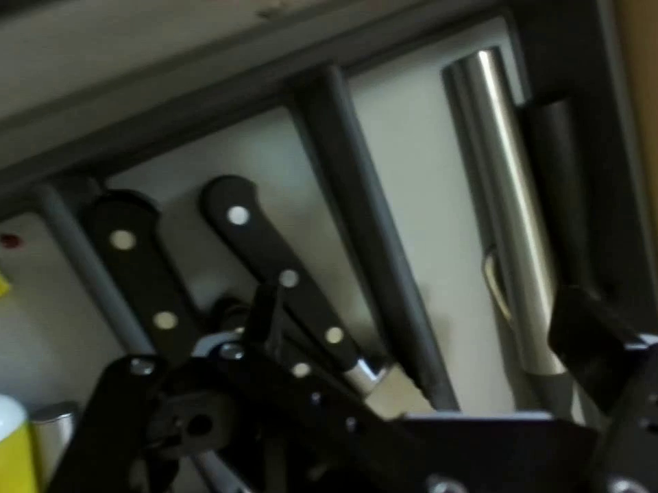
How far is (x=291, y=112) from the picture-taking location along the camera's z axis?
0.698 feet

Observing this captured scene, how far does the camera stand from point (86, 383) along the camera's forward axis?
0.213 metres

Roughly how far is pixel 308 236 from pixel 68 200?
0.099 meters

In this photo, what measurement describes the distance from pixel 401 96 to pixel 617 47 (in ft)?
0.281

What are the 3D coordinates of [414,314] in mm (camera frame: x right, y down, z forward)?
(39, 31, 232)

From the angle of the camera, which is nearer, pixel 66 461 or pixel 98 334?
pixel 66 461

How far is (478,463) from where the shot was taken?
0.277 feet

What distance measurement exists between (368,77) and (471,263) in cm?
10.6

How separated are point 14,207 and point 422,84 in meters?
0.172

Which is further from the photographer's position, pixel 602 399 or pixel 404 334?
pixel 404 334

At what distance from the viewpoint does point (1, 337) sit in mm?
200

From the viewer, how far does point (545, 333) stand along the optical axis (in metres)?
0.253

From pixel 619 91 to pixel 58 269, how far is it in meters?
0.239

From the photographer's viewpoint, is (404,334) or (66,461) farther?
(404,334)

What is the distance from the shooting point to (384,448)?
7.8cm

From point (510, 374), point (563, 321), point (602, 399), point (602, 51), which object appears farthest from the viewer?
point (510, 374)

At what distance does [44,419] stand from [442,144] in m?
0.206

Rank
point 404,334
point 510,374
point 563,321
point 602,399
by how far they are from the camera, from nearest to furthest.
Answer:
1. point 602,399
2. point 563,321
3. point 404,334
4. point 510,374

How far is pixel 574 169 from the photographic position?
23.3cm

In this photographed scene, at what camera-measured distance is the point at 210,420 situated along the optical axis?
0.375 ft

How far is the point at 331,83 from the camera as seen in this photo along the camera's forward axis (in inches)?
7.34

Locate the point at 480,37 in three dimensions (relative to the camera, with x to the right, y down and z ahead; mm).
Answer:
(68, -94, 228)

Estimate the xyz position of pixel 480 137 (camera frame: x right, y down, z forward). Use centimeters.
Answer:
(6.9, -4.9, 22.9)
